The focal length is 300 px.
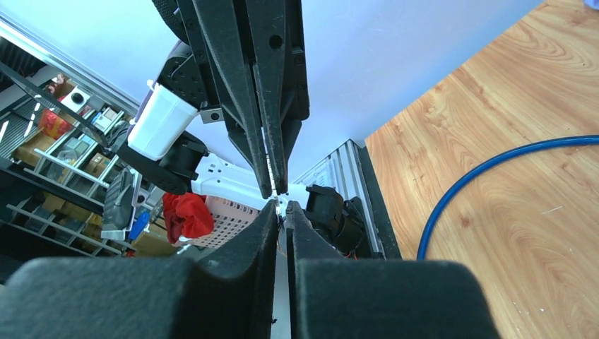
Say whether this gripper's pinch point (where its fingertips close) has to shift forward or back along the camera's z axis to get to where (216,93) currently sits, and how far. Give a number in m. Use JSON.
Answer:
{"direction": "forward", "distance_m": 0.060}

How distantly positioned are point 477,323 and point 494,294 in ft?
1.439

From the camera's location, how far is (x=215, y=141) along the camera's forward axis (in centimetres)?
81.3

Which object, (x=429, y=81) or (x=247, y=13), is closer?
(x=247, y=13)

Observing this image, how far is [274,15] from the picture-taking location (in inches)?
6.38

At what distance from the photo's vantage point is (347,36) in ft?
2.131

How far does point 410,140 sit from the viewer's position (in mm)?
645

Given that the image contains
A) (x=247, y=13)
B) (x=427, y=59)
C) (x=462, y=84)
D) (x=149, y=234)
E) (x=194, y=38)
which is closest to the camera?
(x=247, y=13)

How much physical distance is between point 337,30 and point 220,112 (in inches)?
20.24

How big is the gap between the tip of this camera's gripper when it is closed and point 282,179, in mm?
16

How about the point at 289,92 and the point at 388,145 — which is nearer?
the point at 289,92

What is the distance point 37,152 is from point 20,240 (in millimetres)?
1250

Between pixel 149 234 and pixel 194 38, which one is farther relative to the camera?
pixel 149 234

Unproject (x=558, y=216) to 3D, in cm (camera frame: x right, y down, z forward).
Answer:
(32.2, 6.0, 37.0)

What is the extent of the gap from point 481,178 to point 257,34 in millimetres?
452

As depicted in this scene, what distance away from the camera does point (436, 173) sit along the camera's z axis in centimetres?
54.7

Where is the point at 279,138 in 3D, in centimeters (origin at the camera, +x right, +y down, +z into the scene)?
(-0.9, -1.6, 16.1)

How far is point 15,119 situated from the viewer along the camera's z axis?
12.883 feet

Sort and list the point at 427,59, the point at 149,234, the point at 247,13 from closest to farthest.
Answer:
1. the point at 247,13
2. the point at 427,59
3. the point at 149,234

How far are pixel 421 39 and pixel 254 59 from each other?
60.4 cm

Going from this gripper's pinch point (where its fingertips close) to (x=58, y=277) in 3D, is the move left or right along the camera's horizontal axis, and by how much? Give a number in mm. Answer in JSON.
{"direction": "left", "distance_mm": 20}

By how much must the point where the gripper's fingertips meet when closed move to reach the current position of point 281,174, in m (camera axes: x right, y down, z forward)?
(-0.002, -0.016, 0.009)

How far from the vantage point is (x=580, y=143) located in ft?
1.292

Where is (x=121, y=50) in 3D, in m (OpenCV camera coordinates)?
(-0.385, -0.257, 0.660)

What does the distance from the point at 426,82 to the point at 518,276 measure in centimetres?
47.7

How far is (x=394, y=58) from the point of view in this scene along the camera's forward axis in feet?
2.227

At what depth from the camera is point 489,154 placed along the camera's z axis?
1.599ft
